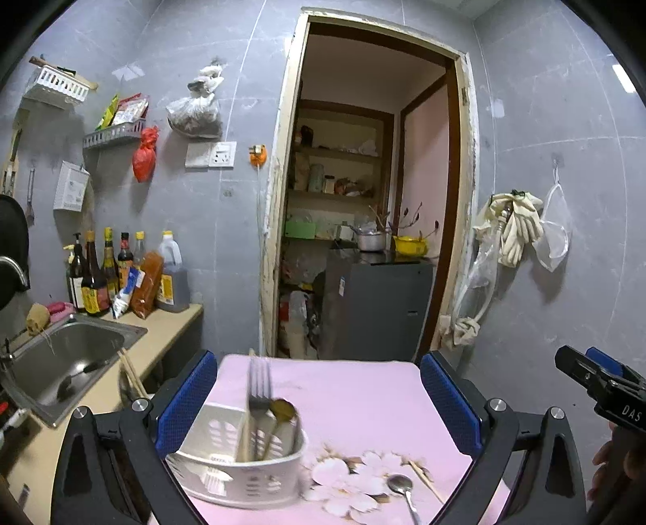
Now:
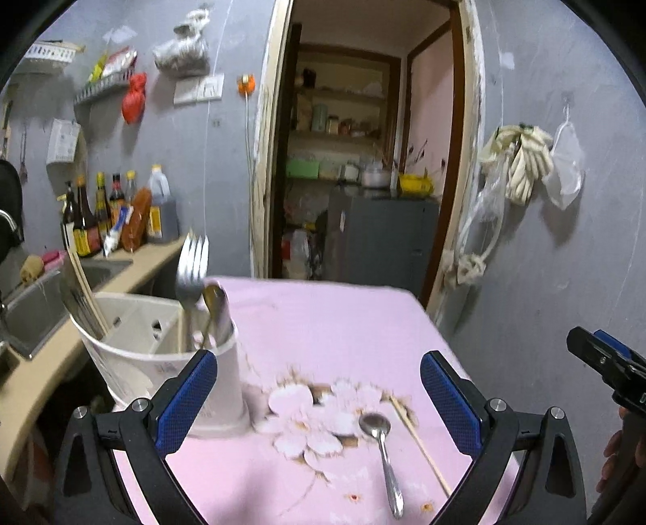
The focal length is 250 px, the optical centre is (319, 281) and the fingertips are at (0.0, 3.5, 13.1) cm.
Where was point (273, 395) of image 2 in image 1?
[315, 469]
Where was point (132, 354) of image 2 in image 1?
[212, 460]
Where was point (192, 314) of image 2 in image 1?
[261, 422]
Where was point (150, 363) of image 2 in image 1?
[237, 469]
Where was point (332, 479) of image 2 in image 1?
out of view
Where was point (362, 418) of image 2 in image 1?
[389, 480]
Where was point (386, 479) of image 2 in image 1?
[414, 522]
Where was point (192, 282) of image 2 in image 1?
[262, 396]
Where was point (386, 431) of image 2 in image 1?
[410, 487]
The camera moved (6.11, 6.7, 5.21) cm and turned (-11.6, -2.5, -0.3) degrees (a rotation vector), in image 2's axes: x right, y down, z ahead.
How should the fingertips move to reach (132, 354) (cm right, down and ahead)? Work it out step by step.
In image 1: (212, 460)
Lens distortion: too large to triangulate
Depth ≈ 14.4 cm
Right of the camera ≈ -14.2 cm
Down from the camera ≈ 5.5 cm
Offset = (right, down, depth) - fingertips = (-14.2, 5.5, 14.4) - (0.0, 3.5, 13.1) = (-14.2, 2.0, 1.3) cm
Is that point where the fingertips would close? no
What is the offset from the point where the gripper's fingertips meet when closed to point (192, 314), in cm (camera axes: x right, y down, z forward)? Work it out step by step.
In image 1: (261, 422)
Lens distortion: significant, but it mostly cancels in the depth
Corrected for the turn = (261, 422) rotated by (11.6, 2.5, 0.3) degrees = (276, 360)
Disparity in x = 276 - 192 = 84 px
Pixels from centre = 276 - 319 = -43 px
Depth = (focal length * move right - pixels from centre * move ahead) / disparity = (250 * 6.11 - (-43) * 5.21) / 84 = (1527.5 - (-224.03)) / 84 = 1751.53 / 84 = 20.9 cm
Right of the camera ≈ -11.8 cm
Down from the camera ≈ 3.1 cm
Offset = (right, down, depth) - fingertips = (-11.8, 3.1, 20.9) - (0.0, 3.5, 13.1) = (-11.8, -0.4, 7.8) cm
Is that point where the fingertips would close? no
